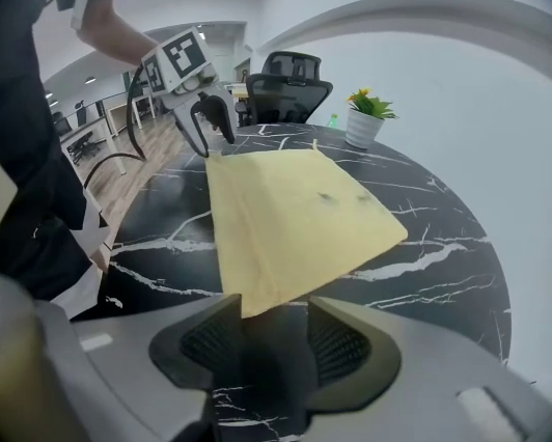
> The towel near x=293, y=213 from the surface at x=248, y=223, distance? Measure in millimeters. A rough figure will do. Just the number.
58
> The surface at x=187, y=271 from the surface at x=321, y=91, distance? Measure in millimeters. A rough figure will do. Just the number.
1087
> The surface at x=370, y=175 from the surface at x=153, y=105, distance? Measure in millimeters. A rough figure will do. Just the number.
5500
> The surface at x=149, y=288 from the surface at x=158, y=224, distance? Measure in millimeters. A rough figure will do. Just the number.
84
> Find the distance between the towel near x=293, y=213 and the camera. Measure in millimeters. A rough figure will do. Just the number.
199
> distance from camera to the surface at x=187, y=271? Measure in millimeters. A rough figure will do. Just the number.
136
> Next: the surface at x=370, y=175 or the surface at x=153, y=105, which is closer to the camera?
surface at x=370, y=175
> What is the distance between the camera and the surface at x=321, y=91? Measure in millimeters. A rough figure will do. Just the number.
756
